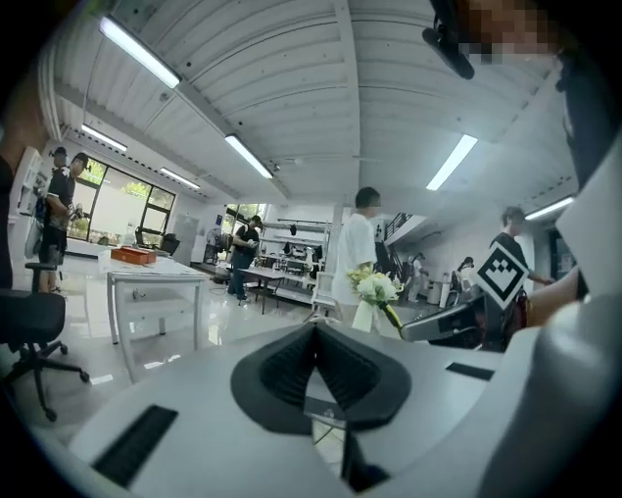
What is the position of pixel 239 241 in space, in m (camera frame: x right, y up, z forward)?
(-1.345, 0.139, 2.608)

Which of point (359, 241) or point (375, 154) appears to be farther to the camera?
point (375, 154)

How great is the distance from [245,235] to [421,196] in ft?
13.19

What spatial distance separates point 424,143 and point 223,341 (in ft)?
11.91

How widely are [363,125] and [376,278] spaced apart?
2.13 m

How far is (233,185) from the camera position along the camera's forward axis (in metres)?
3.91

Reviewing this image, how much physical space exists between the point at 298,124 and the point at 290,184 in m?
1.89

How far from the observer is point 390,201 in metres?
3.31

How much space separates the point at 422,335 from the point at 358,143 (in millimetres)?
2261

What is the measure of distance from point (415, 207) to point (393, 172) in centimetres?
134.5

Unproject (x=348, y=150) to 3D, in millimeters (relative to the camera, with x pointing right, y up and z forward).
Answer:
(613, 1628, 2127)

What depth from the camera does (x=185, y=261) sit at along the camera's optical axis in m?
4.13

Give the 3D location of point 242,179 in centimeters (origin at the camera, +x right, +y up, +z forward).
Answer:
(-185.0, 187.0, 355.7)

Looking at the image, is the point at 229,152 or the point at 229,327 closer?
the point at 229,327

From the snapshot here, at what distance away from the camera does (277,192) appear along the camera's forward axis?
13.116 feet

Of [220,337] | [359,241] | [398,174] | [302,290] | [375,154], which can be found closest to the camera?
[359,241]

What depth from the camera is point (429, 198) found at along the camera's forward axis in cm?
289.1

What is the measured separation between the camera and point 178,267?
86.4 centimetres

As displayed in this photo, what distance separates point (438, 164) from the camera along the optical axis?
1.81m

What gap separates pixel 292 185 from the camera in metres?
3.65

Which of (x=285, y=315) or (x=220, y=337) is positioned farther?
(x=285, y=315)

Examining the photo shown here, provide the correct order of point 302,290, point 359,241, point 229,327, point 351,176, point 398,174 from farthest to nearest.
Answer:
1. point 302,290
2. point 351,176
3. point 398,174
4. point 229,327
5. point 359,241

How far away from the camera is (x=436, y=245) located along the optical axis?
13.487 feet
